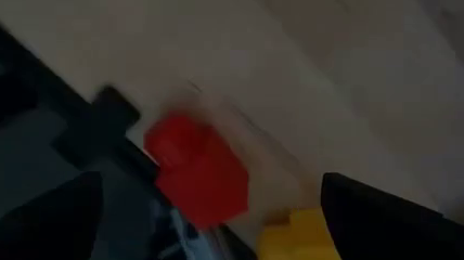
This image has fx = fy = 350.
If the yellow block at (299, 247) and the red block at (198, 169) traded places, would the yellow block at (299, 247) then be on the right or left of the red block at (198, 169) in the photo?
Left.

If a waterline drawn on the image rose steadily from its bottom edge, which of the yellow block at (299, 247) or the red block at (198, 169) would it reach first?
The yellow block.

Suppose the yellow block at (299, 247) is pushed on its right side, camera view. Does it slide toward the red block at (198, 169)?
Yes.

